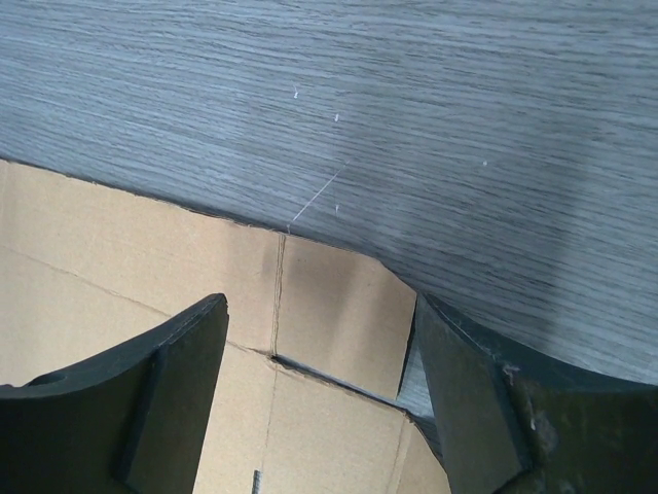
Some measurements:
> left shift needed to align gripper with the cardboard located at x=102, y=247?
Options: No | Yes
Yes
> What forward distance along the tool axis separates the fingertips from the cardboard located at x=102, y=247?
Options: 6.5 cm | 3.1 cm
6.5 cm
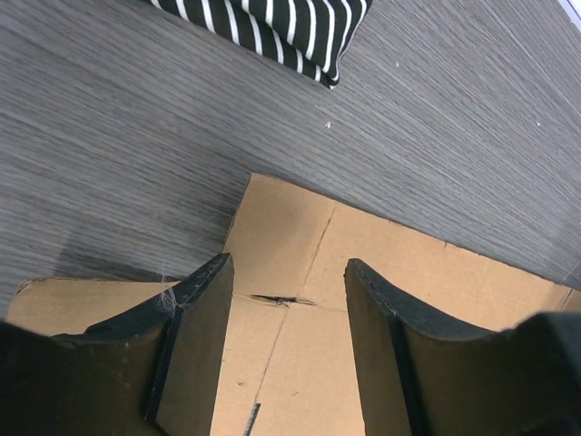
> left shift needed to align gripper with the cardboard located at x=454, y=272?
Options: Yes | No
No
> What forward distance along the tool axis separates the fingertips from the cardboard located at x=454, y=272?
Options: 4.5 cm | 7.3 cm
4.5 cm
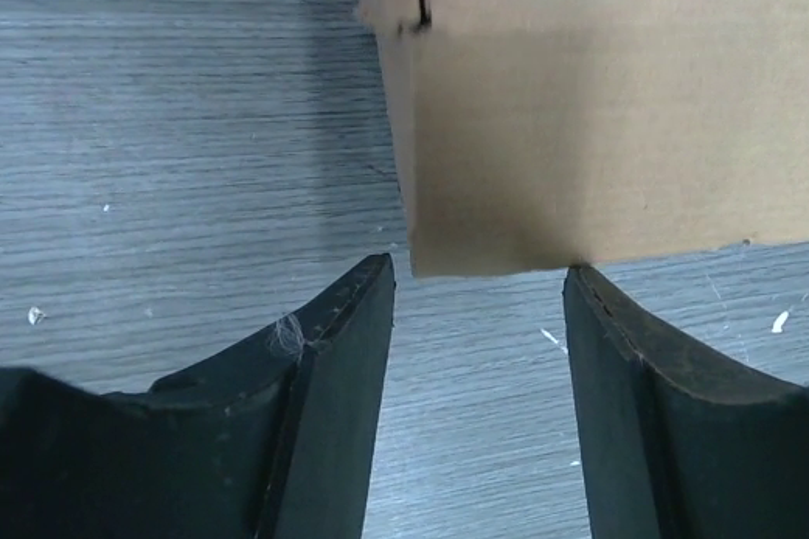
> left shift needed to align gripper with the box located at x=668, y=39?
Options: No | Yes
No
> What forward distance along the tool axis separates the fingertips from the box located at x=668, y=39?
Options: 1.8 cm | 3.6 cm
1.8 cm
